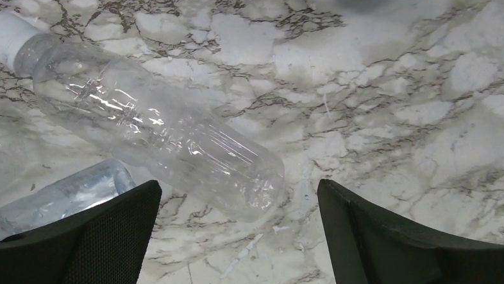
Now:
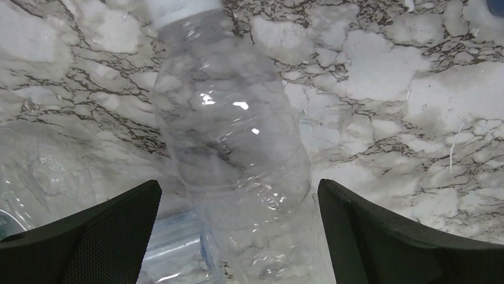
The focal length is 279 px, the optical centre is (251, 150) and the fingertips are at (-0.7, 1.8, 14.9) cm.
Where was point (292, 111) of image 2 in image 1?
[180, 80]
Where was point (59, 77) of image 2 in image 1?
out of view
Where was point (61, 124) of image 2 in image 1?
out of view
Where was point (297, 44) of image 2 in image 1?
[174, 28]
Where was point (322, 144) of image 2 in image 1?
[213, 103]
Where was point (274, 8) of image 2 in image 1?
[150, 4]
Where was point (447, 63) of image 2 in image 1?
[298, 31]
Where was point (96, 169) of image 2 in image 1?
[30, 140]
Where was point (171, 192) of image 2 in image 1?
[95, 154]
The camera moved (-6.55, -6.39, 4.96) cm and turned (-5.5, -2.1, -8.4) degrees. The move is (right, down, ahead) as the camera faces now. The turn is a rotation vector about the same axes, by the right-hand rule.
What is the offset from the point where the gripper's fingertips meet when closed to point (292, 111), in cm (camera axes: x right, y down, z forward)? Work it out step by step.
Same point in image 1: (180, 80)
Lens distortion: small
With the camera's turn undone = (180, 80) rotated by (5.5, 2.1, 8.4) degrees = (202, 42)
Parallax in x = 202 - 292 = -90 px
Pixels from centre = 202 - 251 = -49 px
Depth = (focal length × move right - pixels from centre × move ahead) / parallax = (279 × (-6.55) - (-49) × 4.96) / (-90) = (-1827.45 - (-243.04)) / (-90) = -1584.41 / (-90) = 17.6 cm
Right of the camera = (x - centre x) × depth / focal length = (292 - 251) × 17.6 / 279 = 2.6 cm
Down from the camera = (y - centre y) × depth / focal length = (111 - 150) × 17.6 / 279 = -2.5 cm
From the fingertips = (right, down, depth) - fingertips = (2.6, -2.5, 17.6) - (-0.7, 1.8, 14.9) = (3.3, -4.3, 2.7) cm
Between the fingers? no
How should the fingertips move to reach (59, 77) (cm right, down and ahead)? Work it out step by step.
Same point in image 1: out of view, so can't triangulate
Estimated depth ≈ 14.8 cm
Right of the camera = (x - centre x) × depth / focal length = (59 - 251) × 14.8 / 279 = -10.2 cm
Down from the camera = (y - centre y) × depth / focal length = (77 - 150) × 14.8 / 279 = -3.9 cm
From the fingertips = (right, down, depth) - fingertips = (-10.2, -3.9, 14.8) - (-0.7, 1.8, 14.9) = (-9.5, -5.7, -0.1) cm
Between the fingers? no
